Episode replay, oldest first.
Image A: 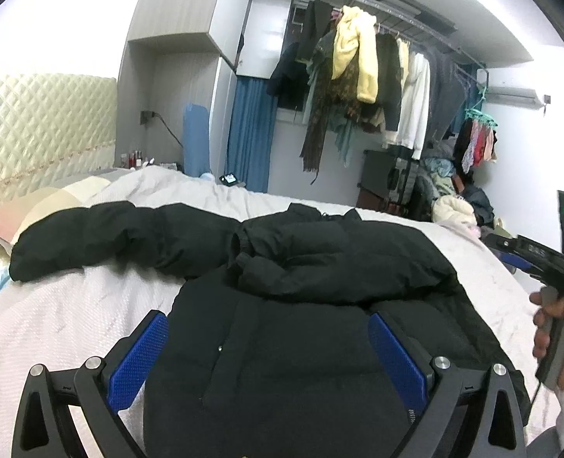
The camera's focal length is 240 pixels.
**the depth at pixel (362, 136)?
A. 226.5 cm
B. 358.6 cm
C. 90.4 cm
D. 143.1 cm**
A

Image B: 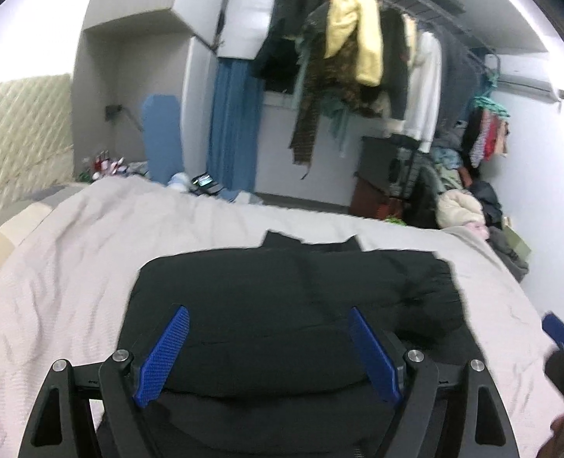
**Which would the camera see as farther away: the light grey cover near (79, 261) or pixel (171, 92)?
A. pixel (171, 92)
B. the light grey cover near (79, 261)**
A

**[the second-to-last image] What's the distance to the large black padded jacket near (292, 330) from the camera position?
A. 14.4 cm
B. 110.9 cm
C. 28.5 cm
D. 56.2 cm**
C

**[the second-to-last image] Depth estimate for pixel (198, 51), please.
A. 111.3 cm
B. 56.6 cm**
A

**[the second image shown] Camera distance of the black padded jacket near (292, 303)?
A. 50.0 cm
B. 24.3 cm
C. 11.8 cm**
B

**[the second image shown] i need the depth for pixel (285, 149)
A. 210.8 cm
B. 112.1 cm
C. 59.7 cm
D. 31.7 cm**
A

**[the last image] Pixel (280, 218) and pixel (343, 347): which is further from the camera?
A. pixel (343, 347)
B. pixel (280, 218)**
B

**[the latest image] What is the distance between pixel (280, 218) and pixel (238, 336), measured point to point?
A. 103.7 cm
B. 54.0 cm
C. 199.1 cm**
B

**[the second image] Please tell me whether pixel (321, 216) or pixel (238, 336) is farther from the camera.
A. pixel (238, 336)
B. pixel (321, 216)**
B

